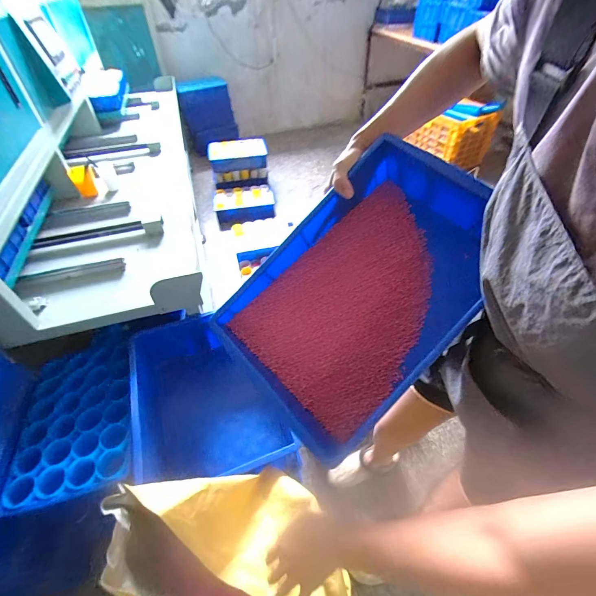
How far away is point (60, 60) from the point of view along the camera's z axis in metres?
1.688

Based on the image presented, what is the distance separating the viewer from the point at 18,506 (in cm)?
69.6

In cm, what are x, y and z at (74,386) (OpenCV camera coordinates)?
(-63.6, 25.1, 90.4)

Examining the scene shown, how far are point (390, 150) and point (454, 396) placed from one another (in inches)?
15.70

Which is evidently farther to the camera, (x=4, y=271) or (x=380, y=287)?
(x=4, y=271)

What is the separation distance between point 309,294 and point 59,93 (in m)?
1.426

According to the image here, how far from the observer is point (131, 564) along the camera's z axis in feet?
1.710

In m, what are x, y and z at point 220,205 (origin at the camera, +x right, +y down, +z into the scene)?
(-0.507, -0.602, 2.066)

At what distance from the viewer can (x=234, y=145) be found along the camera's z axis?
7.221 feet

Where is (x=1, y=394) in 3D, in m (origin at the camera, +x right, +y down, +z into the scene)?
(-0.767, 0.250, 0.821)

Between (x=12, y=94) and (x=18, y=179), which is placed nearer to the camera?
(x=12, y=94)

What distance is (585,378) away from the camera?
0.666 feet

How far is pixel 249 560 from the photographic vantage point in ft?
1.829

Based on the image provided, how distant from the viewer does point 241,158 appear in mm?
2265

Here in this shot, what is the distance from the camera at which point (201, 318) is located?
0.966 metres

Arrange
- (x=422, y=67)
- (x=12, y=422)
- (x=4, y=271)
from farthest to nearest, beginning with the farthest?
(x=4, y=271), (x=12, y=422), (x=422, y=67)

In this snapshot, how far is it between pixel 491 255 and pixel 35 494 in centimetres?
99.7

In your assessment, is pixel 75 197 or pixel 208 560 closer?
pixel 208 560

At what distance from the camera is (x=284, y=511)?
2.067 ft

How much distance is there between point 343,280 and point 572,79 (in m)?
0.341

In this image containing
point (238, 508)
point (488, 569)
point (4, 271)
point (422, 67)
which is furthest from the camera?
point (4, 271)

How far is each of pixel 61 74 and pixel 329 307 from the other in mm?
2237

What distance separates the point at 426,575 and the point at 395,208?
49.0 cm
